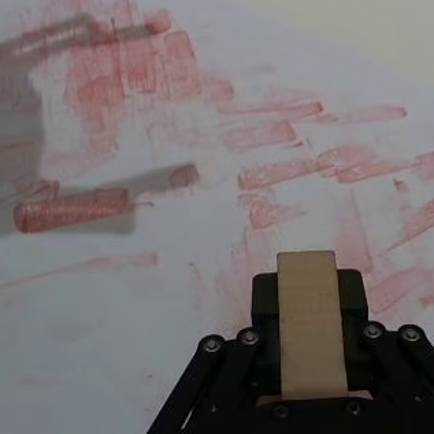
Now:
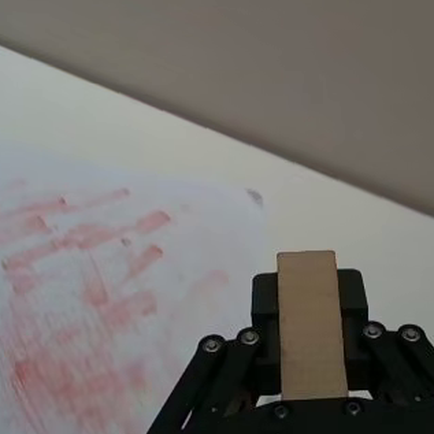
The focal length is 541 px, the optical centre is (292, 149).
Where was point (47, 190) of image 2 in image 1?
[300, 87]
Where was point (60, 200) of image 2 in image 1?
[317, 105]
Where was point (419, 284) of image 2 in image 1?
out of view
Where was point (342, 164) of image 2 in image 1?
out of view
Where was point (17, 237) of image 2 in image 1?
[259, 144]
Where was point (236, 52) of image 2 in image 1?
out of view
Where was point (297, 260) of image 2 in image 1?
moved
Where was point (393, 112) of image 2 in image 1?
out of view
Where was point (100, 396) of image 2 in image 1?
hidden
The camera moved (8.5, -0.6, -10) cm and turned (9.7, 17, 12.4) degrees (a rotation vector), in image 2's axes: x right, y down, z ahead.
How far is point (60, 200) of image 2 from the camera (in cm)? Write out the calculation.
Match in image 1: (317, 105)
Lens distortion: small
With the camera's turn undone = (317, 105) rotated by (-9.7, -17, -12.4) degrees = (154, 210)
Parallax in x = 154 - 60 = 94 px
Pixels from centre = 154 - 292 = -138 px
Depth = (focal length · move right - pixels from centre · move ahead) / parallax = (541 · 8.5 - (-138) · (-10)) / 94 = (4598.5 - 1380) / 94 = 3218.5 / 94 = 34.2 cm
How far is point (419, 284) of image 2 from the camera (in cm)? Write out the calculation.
Match in image 1: out of view, so can't triangulate
Depth by eye ≈ 33.7 cm
